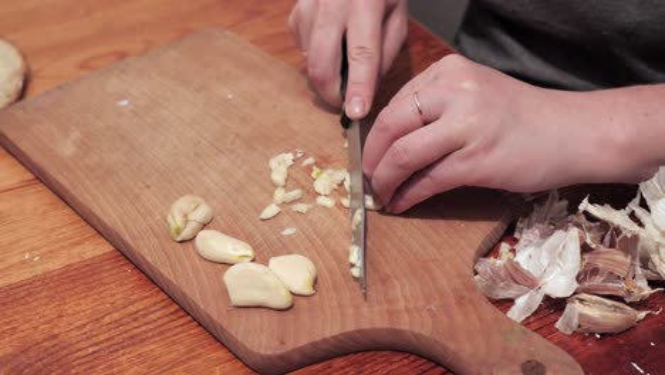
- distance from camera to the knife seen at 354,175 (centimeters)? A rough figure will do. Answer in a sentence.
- From the lens, the knife seen at 354,175 is about 62 centimeters away.
